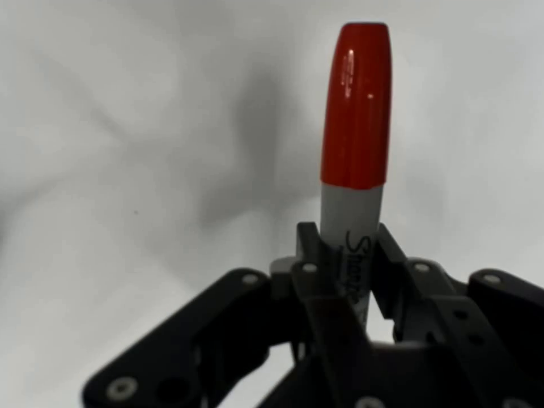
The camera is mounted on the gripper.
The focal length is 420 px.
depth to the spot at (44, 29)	200 mm
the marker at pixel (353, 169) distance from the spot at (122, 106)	133 mm
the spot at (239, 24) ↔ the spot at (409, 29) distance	88 mm
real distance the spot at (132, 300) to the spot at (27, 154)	97 mm
